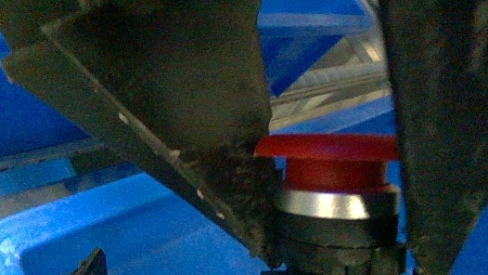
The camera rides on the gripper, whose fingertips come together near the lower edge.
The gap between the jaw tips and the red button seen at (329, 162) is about 4.2cm.
